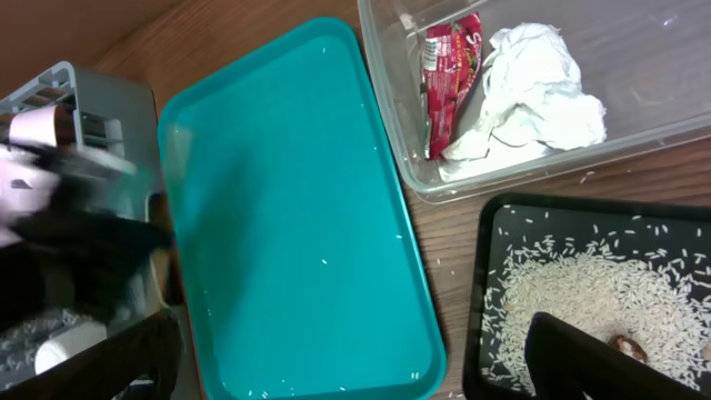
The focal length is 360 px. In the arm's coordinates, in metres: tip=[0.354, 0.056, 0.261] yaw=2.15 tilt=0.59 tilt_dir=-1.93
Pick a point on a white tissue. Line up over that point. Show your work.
White tissue: at (539, 109)
Where the gripper would land: (458, 245)
Offset right in the image ≈ 0.068 m
Offset up in the image ≈ 0.115 m
Image right, in the arm's axes = (cos(yaw), sin(yaw)) = (cos(2.15), sin(2.15)) = (-0.547, 0.837)
Image up, in the arm's axes = (-sin(yaw), cos(yaw)) = (-0.837, -0.547)
Move = offset right * image right + offset up * image up = 0.068 * (-0.547, 0.837) + 0.115 * (-0.837, -0.547) = (-0.133, -0.006) m
Goal = tip + move = (0.354, 0.056) + (-0.133, -0.006) = (0.221, 0.050) m
Distance to move = sqrt((-0.133)^2 + (-0.006)^2) = 0.133 m
Lined up already (within 0.02 m)? 0.133 >= 0.02, so no
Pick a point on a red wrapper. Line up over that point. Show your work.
Red wrapper: at (452, 40)
Where the gripper would land: (458, 245)
Offset right in the image ≈ -0.001 m
Offset up in the image ≈ 0.191 m
Image right, in the arm's axes = (cos(yaw), sin(yaw)) = (cos(2.15), sin(2.15)) = (-0.547, 0.837)
Image up, in the arm's axes = (-sin(yaw), cos(yaw)) = (-0.837, -0.547)
Move = offset right * image right + offset up * image up = -0.001 * (-0.547, 0.837) + 0.191 * (-0.837, -0.547) = (-0.159, -0.105) m
Goal = tip + move = (0.354, 0.056) + (-0.159, -0.105) = (0.195, -0.049) m
Distance to move = sqrt((-0.159)^2 + (-0.105)^2) = 0.191 m
Lined up already (within 0.02 m)? 0.191 >= 0.02, so no
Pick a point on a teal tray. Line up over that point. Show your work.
Teal tray: at (314, 321)
Where the gripper would land: (458, 245)
Offset right in the image ≈ -0.153 m
Offset up in the image ≈ -0.090 m
Image right, in the arm's axes = (cos(yaw), sin(yaw)) = (cos(2.15), sin(2.15)) = (-0.547, 0.837)
Image up, in the arm's axes = (-sin(yaw), cos(yaw)) = (-0.837, -0.547)
Move = offset right * image right + offset up * image up = -0.153 * (-0.547, 0.837) + (-0.090) * (-0.837, -0.547) = (0.159, -0.079) m
Goal = tip + move = (0.354, 0.056) + (0.159, -0.079) = (0.513, -0.023) m
Distance to move = sqrt(0.159^2 + (-0.079)^2) = 0.178 m
Lined up already (within 0.02 m)? 0.178 >= 0.02, so no
